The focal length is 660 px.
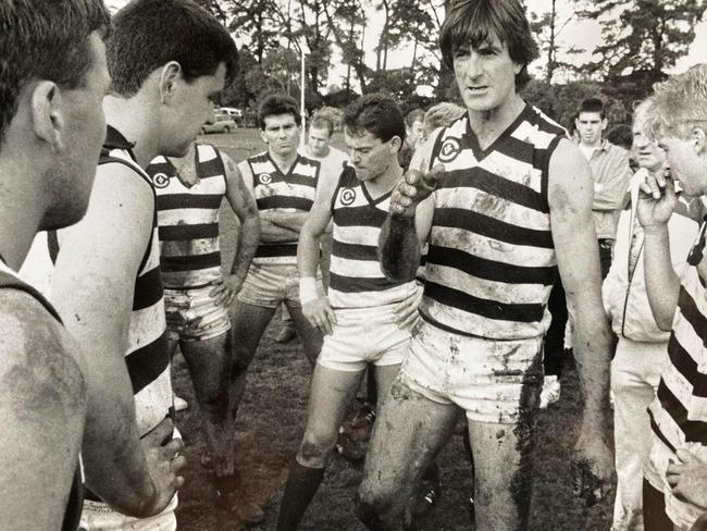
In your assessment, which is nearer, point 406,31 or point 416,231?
point 416,231

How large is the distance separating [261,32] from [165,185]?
43555 millimetres

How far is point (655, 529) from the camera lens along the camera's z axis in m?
2.32

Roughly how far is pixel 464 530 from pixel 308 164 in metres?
2.83

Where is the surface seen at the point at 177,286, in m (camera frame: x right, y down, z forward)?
(-1.05, 0.13, 3.95)

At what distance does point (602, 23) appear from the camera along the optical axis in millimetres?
37688

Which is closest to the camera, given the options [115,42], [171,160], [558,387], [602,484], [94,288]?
[94,288]

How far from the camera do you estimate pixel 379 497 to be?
104 inches

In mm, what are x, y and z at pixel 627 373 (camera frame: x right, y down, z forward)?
(1342, 531, 3230)

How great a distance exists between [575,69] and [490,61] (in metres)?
38.0

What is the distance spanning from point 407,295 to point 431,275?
95 cm

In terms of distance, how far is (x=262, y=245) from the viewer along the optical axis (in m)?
4.81

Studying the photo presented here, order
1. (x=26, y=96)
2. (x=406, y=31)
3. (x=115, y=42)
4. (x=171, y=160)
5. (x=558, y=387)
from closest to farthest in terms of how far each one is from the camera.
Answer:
(x=26, y=96), (x=115, y=42), (x=171, y=160), (x=558, y=387), (x=406, y=31)

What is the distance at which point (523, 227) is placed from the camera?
8.00 ft

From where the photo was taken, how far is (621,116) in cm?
1504

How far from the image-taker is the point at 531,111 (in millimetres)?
2580

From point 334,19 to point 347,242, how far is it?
135 ft

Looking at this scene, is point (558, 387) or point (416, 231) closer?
point (416, 231)

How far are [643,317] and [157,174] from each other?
2793 mm

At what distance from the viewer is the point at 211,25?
2.11 metres

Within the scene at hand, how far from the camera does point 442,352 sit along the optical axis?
261cm

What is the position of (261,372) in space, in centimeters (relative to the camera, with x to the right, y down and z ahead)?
(-82, 96, 589)
